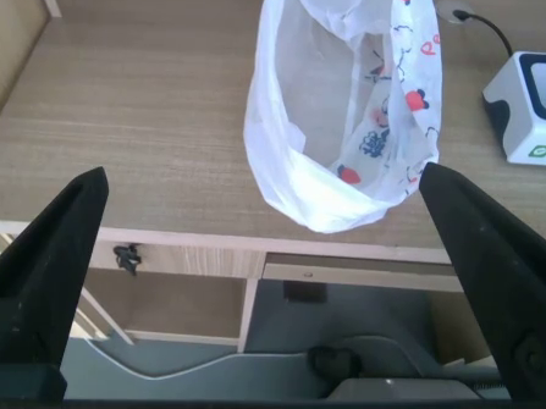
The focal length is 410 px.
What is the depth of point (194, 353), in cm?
101.8
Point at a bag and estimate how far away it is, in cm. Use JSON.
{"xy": [347, 104], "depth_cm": 49.0}
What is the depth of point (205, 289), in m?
0.973
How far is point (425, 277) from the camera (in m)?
0.486
